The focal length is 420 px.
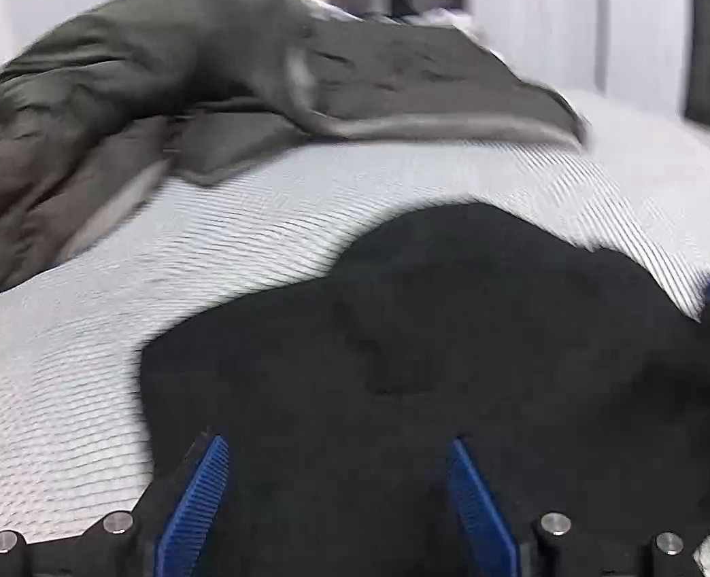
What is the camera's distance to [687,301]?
11.22 inches

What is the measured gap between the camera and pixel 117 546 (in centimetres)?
5.9

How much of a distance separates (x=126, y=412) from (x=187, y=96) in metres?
0.57

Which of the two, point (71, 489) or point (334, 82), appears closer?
point (71, 489)

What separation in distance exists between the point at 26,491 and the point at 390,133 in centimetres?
60.7

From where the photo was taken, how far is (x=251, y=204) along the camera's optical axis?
486mm

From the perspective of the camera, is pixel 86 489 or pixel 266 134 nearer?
pixel 86 489

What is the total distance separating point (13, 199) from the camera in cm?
41.0

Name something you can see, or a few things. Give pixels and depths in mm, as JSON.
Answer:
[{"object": "white textured mattress", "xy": [9, 393], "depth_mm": 252}]

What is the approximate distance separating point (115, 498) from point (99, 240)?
395 mm

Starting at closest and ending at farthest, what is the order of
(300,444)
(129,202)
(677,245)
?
(300,444)
(677,245)
(129,202)

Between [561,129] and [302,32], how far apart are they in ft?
1.55

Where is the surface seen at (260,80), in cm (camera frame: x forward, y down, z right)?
(60.0, -33.7, -14.6)

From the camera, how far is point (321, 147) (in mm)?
600

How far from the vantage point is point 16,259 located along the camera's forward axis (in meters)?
0.41

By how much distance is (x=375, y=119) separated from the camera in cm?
59.9

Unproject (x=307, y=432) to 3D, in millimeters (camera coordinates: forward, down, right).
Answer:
(186, 67, -22)

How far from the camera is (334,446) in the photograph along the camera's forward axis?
0.18 meters
